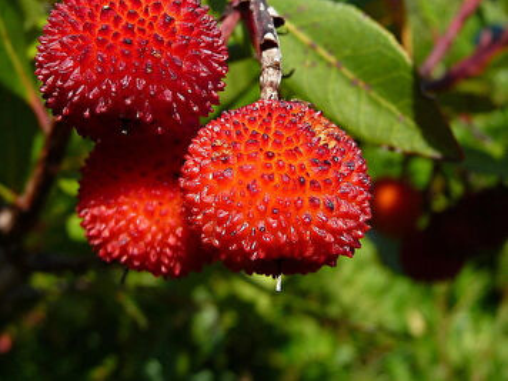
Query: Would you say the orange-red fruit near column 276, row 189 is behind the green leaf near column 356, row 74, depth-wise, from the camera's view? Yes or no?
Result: no
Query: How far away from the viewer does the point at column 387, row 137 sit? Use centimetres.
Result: 13.4 cm
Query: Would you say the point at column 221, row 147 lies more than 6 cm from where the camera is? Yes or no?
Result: yes
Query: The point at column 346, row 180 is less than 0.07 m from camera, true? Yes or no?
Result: no
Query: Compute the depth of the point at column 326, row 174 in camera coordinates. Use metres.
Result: 0.105 m
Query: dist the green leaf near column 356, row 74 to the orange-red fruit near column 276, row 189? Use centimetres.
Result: 3.6 cm
